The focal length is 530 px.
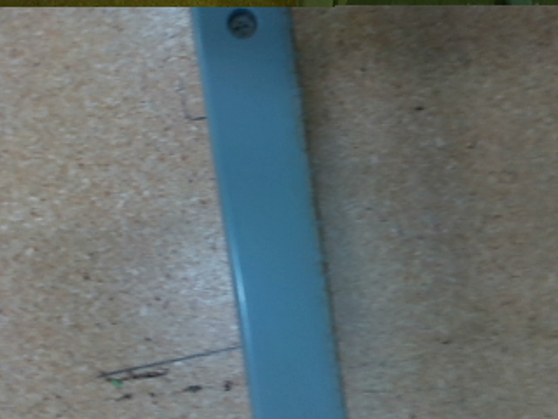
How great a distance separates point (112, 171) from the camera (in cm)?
19.2

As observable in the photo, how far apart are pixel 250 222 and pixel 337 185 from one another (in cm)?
7.2

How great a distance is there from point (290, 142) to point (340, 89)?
7.1cm

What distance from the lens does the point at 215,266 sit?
0.196 m

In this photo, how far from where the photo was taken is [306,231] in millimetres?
130

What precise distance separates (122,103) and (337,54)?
7.8 centimetres

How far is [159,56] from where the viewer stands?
19.0 centimetres

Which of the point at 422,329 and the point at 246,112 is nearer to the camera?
the point at 246,112

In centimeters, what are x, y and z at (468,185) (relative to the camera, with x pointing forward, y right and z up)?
(19.5, 6.6, 0.8)

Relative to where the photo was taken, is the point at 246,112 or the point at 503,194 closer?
the point at 246,112

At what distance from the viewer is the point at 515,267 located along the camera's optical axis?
19.8 centimetres

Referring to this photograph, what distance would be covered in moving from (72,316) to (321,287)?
0.109 meters

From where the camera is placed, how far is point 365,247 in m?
0.196

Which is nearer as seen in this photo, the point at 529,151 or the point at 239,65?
the point at 239,65

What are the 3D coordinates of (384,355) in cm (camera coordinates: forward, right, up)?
(19.9, 3.6, -5.5)

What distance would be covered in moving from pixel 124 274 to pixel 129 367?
0.034m

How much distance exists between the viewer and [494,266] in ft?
0.649

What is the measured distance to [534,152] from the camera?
195 millimetres

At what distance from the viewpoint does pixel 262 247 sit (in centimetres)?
13.0

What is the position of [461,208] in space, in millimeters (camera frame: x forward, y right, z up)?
(196, 64, -1)

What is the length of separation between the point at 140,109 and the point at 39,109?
35 mm
